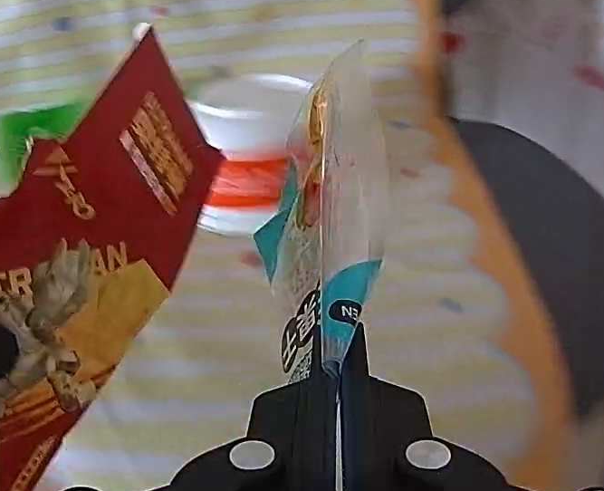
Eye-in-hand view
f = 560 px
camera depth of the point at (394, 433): 89mm
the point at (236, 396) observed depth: 265mm
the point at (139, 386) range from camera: 272mm
